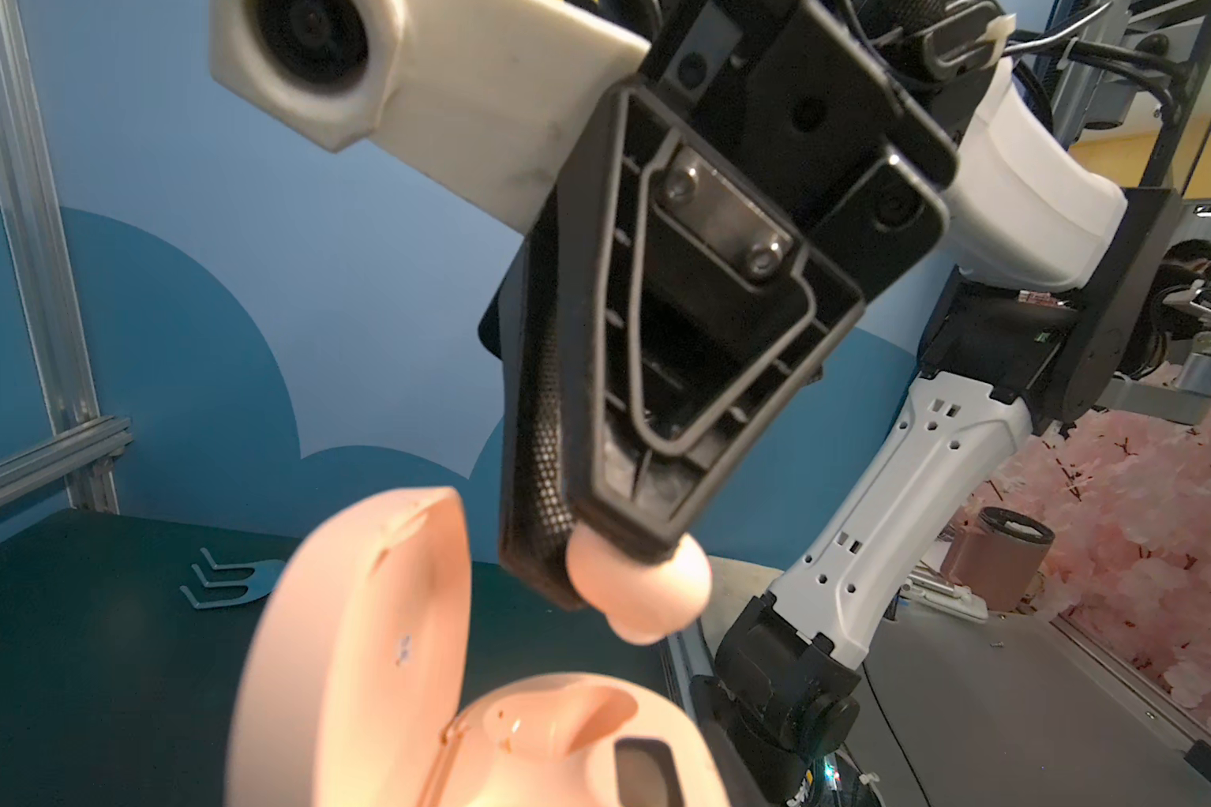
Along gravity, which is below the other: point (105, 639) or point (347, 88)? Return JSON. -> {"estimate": "point (105, 639)"}
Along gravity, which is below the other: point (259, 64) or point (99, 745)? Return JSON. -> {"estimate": "point (99, 745)"}
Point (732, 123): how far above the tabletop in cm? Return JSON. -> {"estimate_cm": 39.5}
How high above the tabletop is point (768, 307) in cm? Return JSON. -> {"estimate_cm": 36.5}
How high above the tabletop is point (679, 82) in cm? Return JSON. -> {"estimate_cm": 40.1}
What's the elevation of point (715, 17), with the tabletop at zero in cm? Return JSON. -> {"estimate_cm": 41.1}
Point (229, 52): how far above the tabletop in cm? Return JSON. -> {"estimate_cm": 39.2}
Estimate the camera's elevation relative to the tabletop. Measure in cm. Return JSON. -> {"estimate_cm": 37.4}
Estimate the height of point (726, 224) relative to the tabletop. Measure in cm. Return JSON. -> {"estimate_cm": 37.8}
